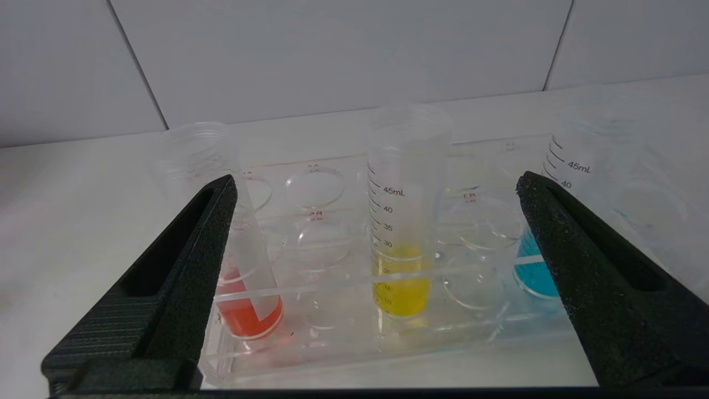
From the viewpoint of this photo, the spot at (x=673, y=365) is 6.0 centimeters away.
A string stretched from the spot at (x=130, y=165) to the spot at (x=671, y=124) would measure 51.0 centimeters.
Going straight from the spot at (x=447, y=256) to the spot at (x=422, y=66) covers 20.6 centimeters.
Of the spot at (x=447, y=256) and the spot at (x=671, y=124), the shallower in depth is the spot at (x=447, y=256).
Along the camera's viewing axis, the spot at (x=525, y=356) is 19.3 centimeters out.
The depth at the spot at (x=422, y=66) is 35.4 centimeters.
